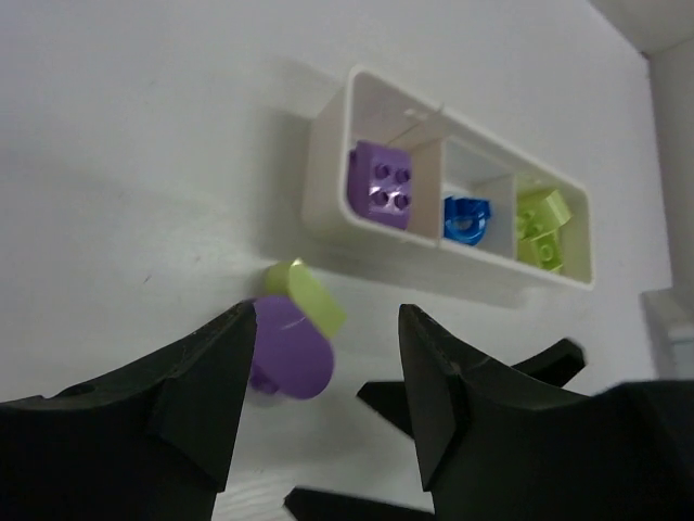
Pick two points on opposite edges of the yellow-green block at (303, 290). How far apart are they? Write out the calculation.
Physical span ≈ 5.2 cm
Edge pixels: (272, 266), (343, 322)
Span in pixels = √((343 − 272)² + (322 − 266)²) = 90 px
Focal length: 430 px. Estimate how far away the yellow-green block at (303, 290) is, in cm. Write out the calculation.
Depth = focal length × physical span ÷ span in pixels = 430 × 5.2 ÷ 90 = 24.8 cm
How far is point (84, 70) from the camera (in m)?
0.21
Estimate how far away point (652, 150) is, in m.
0.69
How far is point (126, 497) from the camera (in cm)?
6.6
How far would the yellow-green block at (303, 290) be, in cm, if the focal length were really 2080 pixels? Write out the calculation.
Depth = focal length × physical span ÷ span in pixels = 2080 × 5.2 ÷ 90 = 120.2 cm
